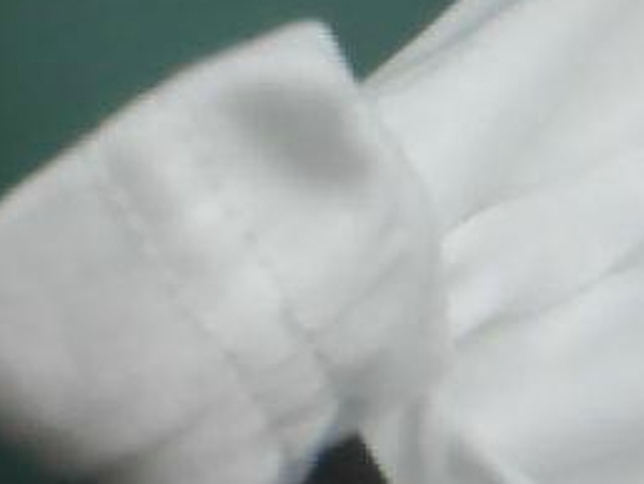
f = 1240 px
Report the depth value at the spot at pixel (x=372, y=58). -> 346 millimeters
Estimate how far from the lens the spot at pixel (x=63, y=226) is. -> 95 millimeters
What's the straight distance from the spot at pixel (x=196, y=397) over to the spot at pixel (x=63, y=226)? -> 17 millimeters
what depth is the spot at pixel (x=332, y=470) at -> 102 millimeters
What depth does the camera see the spot at pixel (x=186, y=425) at? -> 96 millimeters
What distance is the spot at pixel (x=196, y=397) from the camera at? -> 97 millimeters
Distance between the spot at pixel (x=372, y=58) and the spot at pixel (x=186, y=425) please -> 259 millimeters
